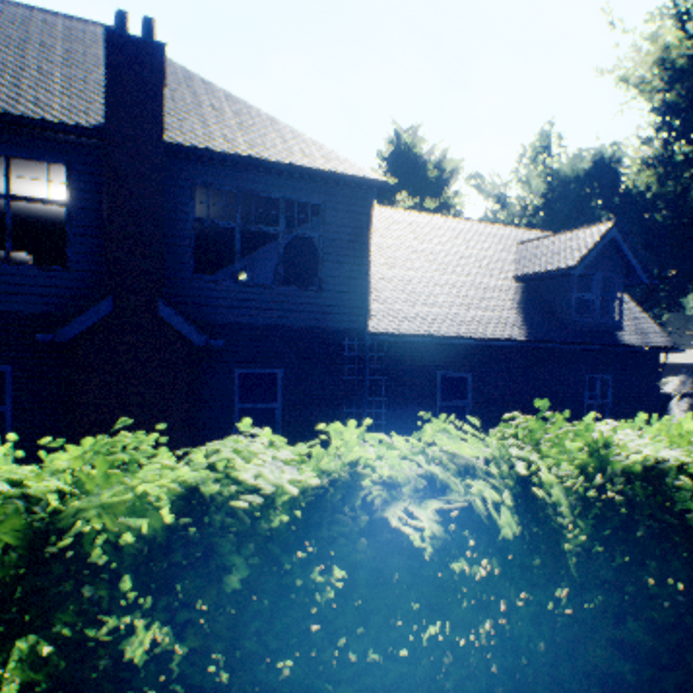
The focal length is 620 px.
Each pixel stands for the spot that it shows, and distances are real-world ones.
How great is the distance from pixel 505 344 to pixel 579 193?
168 feet

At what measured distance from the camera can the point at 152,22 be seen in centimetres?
1262

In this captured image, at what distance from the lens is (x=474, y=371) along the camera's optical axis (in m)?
15.8

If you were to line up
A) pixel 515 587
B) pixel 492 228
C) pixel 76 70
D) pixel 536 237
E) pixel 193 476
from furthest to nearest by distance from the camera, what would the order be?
pixel 492 228 > pixel 536 237 > pixel 76 70 > pixel 515 587 > pixel 193 476

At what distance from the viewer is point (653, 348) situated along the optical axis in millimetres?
18118

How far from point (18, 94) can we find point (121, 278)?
3.92m

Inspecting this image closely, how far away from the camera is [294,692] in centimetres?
360

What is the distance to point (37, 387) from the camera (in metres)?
12.1

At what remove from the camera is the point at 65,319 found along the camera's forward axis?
457 inches

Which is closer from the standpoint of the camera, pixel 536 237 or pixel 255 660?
pixel 255 660

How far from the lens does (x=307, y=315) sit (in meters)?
14.1

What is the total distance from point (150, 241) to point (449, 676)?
1028 centimetres

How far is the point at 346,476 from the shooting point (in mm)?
3927

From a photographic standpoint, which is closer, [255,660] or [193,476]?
[193,476]

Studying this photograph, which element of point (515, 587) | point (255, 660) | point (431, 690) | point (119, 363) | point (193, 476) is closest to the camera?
point (193, 476)

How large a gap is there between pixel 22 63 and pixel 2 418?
23.9 ft

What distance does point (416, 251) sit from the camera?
1854 cm

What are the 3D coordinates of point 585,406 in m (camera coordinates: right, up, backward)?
(6.97, -1.76, -17.27)

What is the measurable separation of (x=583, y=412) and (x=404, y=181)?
42.0m

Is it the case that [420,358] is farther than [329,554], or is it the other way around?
[420,358]

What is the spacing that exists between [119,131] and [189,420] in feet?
18.0

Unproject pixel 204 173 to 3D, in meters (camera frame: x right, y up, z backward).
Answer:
(-2.80, 3.49, -13.35)

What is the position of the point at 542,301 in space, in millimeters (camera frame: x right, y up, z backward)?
(5965, 1319, -18252)
